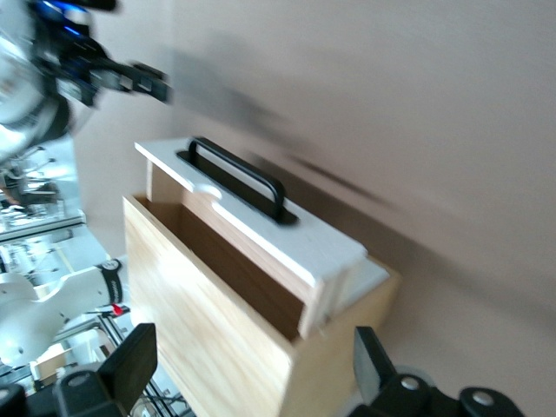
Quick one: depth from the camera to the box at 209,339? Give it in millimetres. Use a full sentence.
Looking through the camera, the box at 209,339 is about 380 millimetres away.
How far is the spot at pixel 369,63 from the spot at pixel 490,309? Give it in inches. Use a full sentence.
From the spot at pixel 369,63 to the spot at pixel 490,309 it is 11.6 inches.
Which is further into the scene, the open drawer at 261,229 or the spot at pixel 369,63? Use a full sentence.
Out of the open drawer at 261,229 and the spot at pixel 369,63, the one further from the camera is the spot at pixel 369,63.
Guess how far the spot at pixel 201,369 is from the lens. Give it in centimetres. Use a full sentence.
Looking through the camera, the spot at pixel 201,369 is about 41.9 centimetres away.
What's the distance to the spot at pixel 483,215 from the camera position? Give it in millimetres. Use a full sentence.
The estimated depth of the spot at pixel 483,215 from the camera is 329 millimetres.
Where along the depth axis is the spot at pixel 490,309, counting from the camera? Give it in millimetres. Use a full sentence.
From the lens, the spot at pixel 490,309 is about 346 millimetres away.
